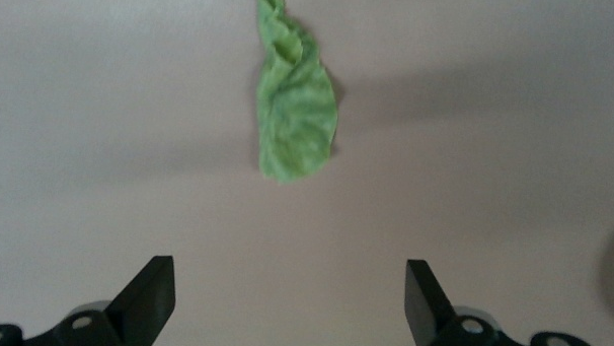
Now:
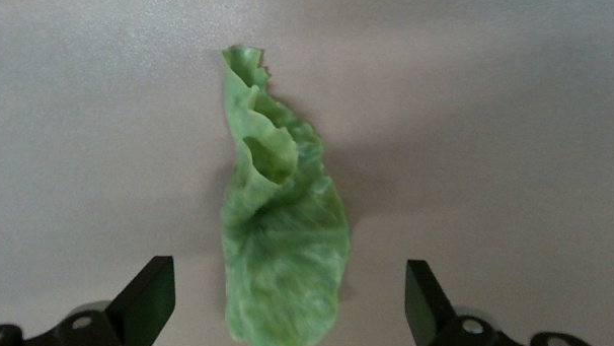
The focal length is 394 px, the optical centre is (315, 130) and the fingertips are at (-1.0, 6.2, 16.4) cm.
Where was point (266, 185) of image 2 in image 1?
[284, 66]
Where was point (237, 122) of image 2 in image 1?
[266, 31]
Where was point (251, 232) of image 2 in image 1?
[275, 103]
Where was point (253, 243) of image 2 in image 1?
[276, 110]
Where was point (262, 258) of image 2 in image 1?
[282, 120]
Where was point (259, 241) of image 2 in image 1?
[280, 109]
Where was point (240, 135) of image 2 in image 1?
[268, 39]
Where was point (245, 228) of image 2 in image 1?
[272, 100]
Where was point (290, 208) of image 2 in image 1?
[299, 88]
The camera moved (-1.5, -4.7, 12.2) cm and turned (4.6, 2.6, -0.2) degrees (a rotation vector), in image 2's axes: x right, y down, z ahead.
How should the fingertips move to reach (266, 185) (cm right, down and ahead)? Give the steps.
In image 1: (284, 66)
Lens distortion: small
Corrected for the turn = (284, 66) rotated by (-4.6, -2.6, 0.2) degrees = (266, 98)
Disparity in y = 98 − 185 = -87 px
Pixels from centre = 98 − 130 = -32 px
Depth = (focal length × move down − pixels from centre × move ahead) / disparity = (394 × (-4.7) − (-32) × 12.2) / (-87) = (-1851.8 − (-390.4)) / (-87) = -1461.4 / (-87) = 16.8 cm
Right of the camera = (x − centre x) × depth / focal length = (266 − 315) × 16.8 / 394 = -2.1 cm
Down from the camera = (y − centre y) × depth / focal length = (185 − 130) × 16.8 / 394 = 2.3 cm
Offset = (right, down, depth) − fingertips = (-2.1, 2.3, 16.8) − (-1.0, 6.2, 16.4) = (-1.1, -3.9, 0.4) cm
Between the fingers? no
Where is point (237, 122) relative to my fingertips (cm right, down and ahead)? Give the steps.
In image 1: (266, 31)
Lens distortion: small
Corrected for the turn = (266, 31) rotated by (-4.6, -2.6, 0.2) degrees = (249, 63)
Disparity in y = 63 − 122 = -59 px
Pixels from centre = 63 − 130 = -67 px
Depth = (focal length × move down − pixels from centre × move ahead) / disparity = (394 × (-4.7) − (-67) × 12.2) / (-59) = (-1851.8 − (-817.4)) / (-59) = -1034.4 / (-59) = 17.5 cm
Right of the camera = (x − centre x) × depth / focal length = (237 − 315) × 17.5 / 394 = -3.5 cm
Down from the camera = (y − centre y) × depth / focal length = (122 − 130) × 17.5 / 394 = -0.4 cm
Offset = (right, down, depth) − fingertips = (-3.5, -0.4, 17.5) − (-1.0, 6.2, 16.4) = (-2.5, -6.6, 1.1) cm
Between the fingers? no
